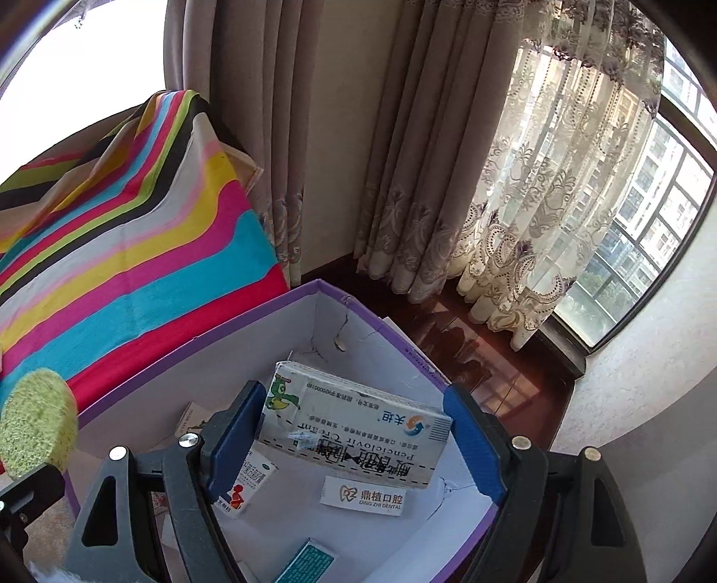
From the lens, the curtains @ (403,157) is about 70.8 cm away.
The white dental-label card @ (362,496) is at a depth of 21.7 cm.
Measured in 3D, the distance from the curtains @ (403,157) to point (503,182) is 31.9 cm.
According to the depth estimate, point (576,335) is 89.4 cm from the camera.
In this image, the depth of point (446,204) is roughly 71.8 cm.
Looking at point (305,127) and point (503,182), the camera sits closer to point (305,127).
